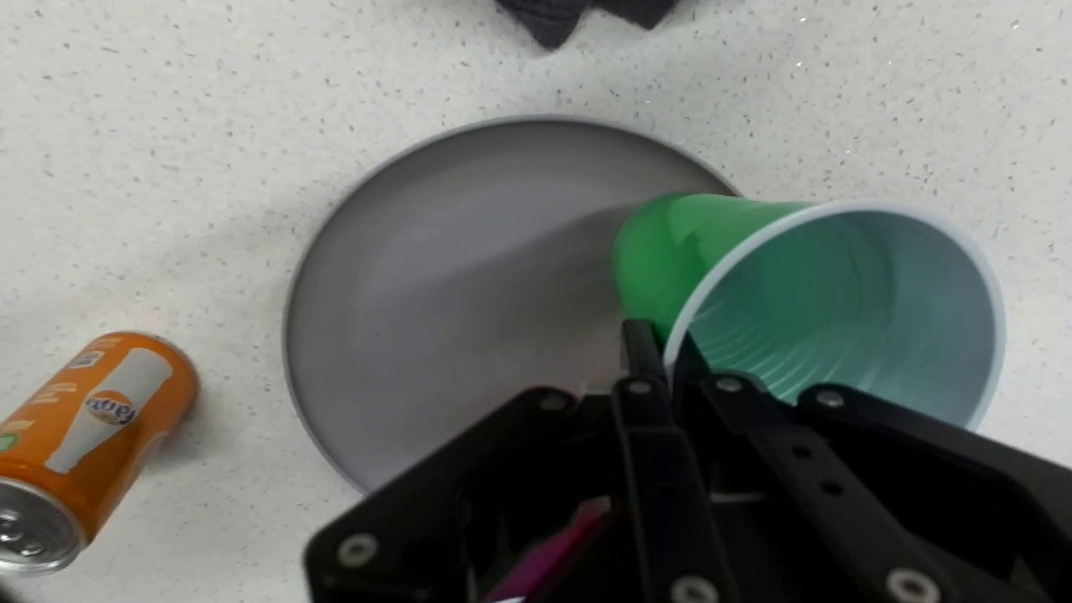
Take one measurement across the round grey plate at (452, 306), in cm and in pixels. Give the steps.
Actual span ~ 23.3 cm
Edge pixels: (286, 368), (712, 172)
Span in pixels = sqrt((712 - 286)**2 + (368 - 172)**2) = 469 px
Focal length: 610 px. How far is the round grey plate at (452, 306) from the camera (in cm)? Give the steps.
Depth = focal length * actual span / span in pixels = 610 * 23.3 / 469 = 30.3 cm
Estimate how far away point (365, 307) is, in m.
0.313
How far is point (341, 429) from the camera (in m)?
0.342
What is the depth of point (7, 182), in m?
0.276
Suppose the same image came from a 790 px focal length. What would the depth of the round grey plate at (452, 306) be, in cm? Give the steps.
Depth = focal length * actual span / span in pixels = 790 * 23.3 / 469 = 39.2 cm
